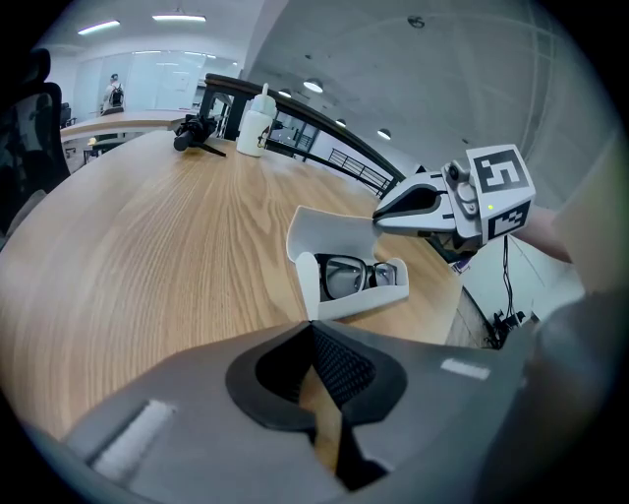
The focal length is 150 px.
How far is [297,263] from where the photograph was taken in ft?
0.512

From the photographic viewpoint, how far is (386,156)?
4958 millimetres

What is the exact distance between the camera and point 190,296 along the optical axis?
0.287 ft

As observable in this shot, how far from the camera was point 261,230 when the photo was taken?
174 mm

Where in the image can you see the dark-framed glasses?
[350,277]

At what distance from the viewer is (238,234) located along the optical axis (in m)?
0.152

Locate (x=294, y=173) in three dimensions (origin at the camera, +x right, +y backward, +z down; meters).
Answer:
(-0.047, -0.427, -0.226)

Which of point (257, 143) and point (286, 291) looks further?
point (257, 143)

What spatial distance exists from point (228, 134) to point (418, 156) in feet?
20.004

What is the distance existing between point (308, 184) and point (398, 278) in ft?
1.087

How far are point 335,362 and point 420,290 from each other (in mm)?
262

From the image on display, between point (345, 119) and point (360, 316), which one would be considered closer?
point (360, 316)

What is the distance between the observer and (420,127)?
126.25 inches

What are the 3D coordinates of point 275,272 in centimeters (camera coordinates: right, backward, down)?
(-3.3, -13.9, 2.4)

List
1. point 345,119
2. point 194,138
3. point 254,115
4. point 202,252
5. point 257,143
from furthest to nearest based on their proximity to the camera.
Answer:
point 345,119 → point 257,143 → point 254,115 → point 194,138 → point 202,252

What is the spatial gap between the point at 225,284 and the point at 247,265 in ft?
0.093

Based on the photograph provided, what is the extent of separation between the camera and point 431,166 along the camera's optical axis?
3.888 meters

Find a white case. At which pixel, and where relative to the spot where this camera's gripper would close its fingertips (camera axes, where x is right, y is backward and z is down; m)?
[360, 300], offset (0.042, -0.028, 0.000)

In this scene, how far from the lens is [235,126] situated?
0.554 metres
